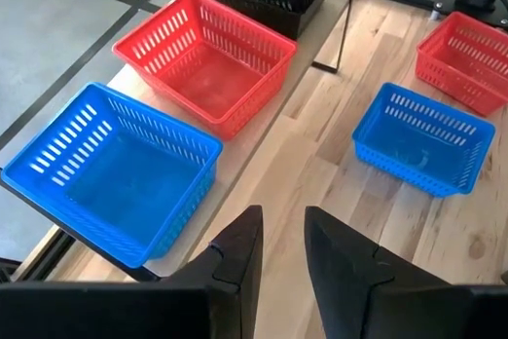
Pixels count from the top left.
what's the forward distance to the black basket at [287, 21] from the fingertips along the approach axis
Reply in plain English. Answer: Approx. 27.7 centimetres.
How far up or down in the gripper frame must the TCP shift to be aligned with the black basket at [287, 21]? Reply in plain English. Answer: You'd move 8.6 centimetres up.
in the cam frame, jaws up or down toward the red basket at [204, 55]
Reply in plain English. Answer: Camera frame says up.
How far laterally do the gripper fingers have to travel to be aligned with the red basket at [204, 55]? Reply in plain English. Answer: For the red basket at [204, 55]: 7.7 centimetres left.
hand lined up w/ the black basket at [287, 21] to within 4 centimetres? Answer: No
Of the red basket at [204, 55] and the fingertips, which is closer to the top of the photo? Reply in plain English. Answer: The red basket at [204, 55] is nearer the top of the photo than the fingertips.
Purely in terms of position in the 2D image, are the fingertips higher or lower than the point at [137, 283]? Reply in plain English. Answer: In the 2D image, the fingertips appear higher than the point at [137, 283].
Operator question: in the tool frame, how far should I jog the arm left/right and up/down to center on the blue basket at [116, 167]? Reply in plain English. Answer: Move the gripper 15.6 centimetres left and 5.3 centimetres down.
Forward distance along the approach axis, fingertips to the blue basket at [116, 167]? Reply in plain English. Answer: About 20.0 centimetres.
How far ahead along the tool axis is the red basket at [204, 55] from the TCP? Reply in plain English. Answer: The red basket at [204, 55]: 30.0 centimetres.
